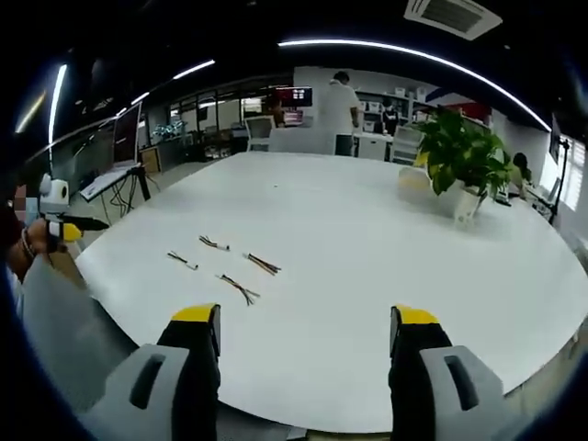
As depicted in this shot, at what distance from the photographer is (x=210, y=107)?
4353mm

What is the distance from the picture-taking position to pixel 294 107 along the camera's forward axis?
2985 mm

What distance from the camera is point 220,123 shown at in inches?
182.19

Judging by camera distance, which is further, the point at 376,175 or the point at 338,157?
the point at 338,157

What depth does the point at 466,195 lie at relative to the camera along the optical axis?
383mm

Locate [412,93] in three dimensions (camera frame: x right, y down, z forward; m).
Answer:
(3.082, -3.570, 3.786)

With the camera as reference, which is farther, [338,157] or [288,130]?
[288,130]

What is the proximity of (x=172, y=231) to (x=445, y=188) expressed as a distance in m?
0.745

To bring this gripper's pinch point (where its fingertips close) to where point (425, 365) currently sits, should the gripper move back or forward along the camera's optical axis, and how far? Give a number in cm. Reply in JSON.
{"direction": "back", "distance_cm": 8.1}

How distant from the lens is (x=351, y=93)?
6.648 feet

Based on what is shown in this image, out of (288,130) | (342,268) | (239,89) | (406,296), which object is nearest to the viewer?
(406,296)

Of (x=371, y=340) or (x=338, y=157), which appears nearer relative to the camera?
(x=371, y=340)

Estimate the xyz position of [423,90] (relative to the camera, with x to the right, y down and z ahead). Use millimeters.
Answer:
(3397, -3686, 3643)

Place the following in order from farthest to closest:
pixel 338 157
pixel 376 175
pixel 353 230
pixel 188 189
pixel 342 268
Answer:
pixel 338 157
pixel 376 175
pixel 188 189
pixel 353 230
pixel 342 268

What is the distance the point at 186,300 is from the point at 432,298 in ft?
1.305

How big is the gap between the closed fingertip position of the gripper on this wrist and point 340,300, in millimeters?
158

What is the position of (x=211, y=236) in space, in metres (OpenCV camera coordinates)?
(-0.198, 0.031, 0.398)

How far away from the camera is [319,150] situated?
112.8cm

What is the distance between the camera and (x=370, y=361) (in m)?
0.181

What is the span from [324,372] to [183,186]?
0.793 m

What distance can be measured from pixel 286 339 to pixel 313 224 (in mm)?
275

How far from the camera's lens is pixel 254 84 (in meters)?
4.166

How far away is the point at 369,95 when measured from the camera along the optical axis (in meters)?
4.139

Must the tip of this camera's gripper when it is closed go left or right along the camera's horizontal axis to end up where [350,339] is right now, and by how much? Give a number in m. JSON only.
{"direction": "right", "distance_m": 0.052}

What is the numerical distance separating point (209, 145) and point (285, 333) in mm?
5192

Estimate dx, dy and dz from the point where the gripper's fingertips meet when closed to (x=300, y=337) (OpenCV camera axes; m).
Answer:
(-0.011, 0.091, 0.089)

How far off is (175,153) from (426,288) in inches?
209.44
